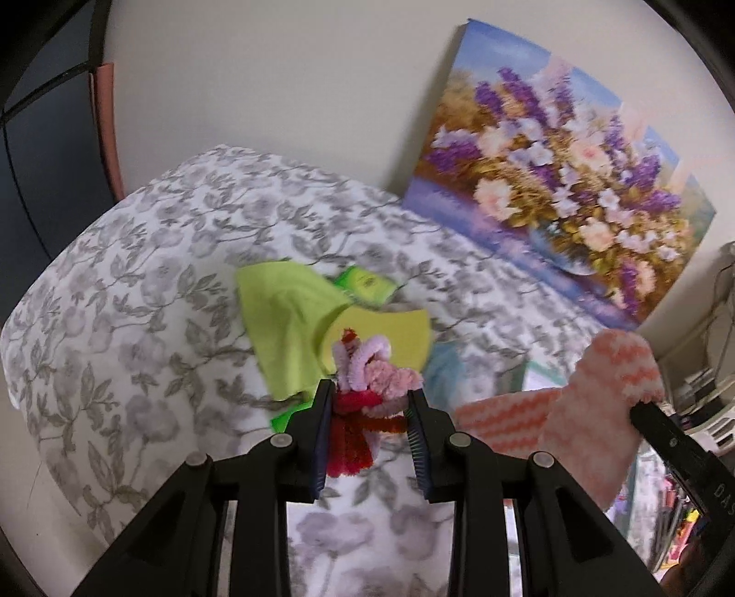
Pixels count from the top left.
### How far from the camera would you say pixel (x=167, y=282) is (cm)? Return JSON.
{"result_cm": 30.2}

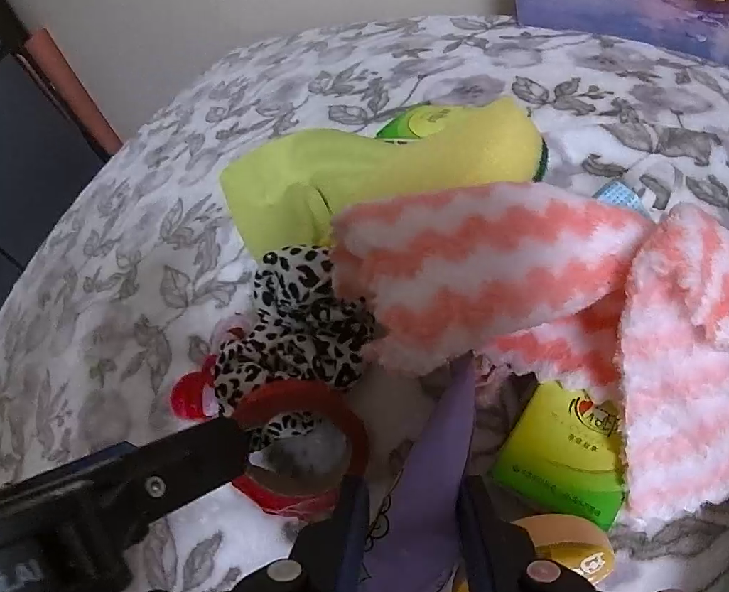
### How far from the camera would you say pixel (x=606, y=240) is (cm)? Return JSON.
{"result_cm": 11.0}

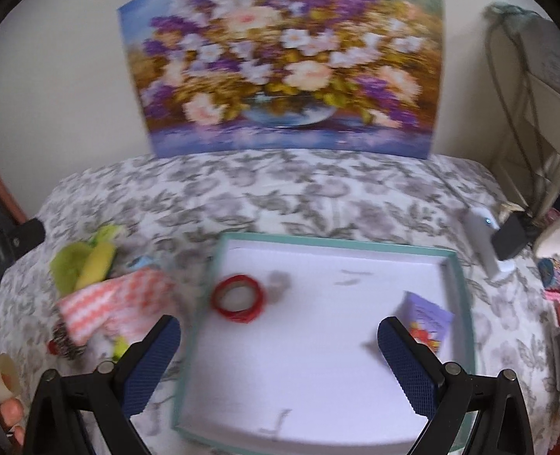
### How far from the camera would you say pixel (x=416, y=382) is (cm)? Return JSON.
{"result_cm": 6.1}

